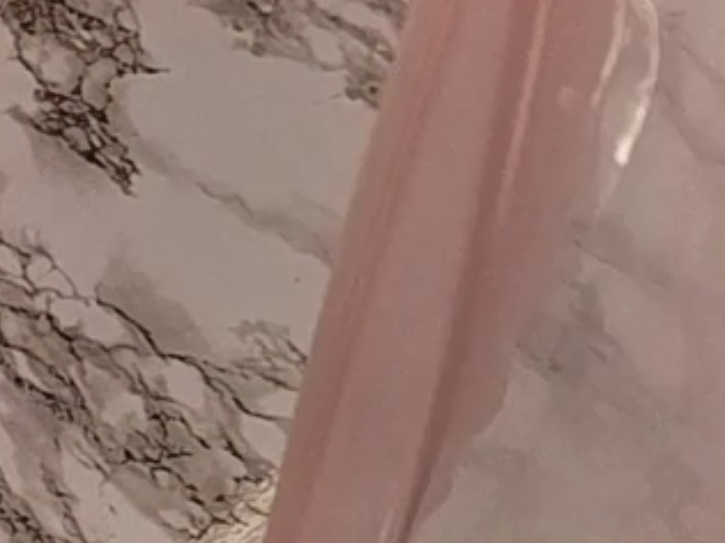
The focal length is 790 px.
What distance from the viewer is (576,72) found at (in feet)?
1.087

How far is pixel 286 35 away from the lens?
1.105ft

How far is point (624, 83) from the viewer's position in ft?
1.090

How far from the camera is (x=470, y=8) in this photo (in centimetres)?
33.8

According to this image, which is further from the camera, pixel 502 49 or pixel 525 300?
pixel 502 49

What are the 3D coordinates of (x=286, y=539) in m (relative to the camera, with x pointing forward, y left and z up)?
(0.283, 0.028, -0.100)

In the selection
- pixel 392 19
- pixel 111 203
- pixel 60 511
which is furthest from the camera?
pixel 392 19

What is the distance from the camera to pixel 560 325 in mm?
307

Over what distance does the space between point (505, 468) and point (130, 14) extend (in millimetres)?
253

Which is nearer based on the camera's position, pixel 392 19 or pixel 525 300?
pixel 525 300

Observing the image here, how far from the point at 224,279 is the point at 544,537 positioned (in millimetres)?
159

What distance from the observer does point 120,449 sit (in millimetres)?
289

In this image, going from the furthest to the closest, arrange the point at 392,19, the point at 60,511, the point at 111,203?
the point at 392,19 > the point at 111,203 > the point at 60,511

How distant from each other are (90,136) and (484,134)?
0.166 meters

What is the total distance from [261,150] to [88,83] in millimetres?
85

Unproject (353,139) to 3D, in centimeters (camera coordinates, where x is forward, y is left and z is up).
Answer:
(32.5, 0.4, 5.4)

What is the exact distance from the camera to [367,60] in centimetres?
33.5

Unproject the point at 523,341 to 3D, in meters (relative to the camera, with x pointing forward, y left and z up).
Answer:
(0.305, -0.063, -0.027)

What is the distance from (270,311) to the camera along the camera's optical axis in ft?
1.001

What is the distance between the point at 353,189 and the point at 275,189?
0.032 metres

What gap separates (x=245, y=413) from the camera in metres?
0.295

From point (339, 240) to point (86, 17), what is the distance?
0.159m

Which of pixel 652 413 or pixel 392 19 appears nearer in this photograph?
pixel 652 413
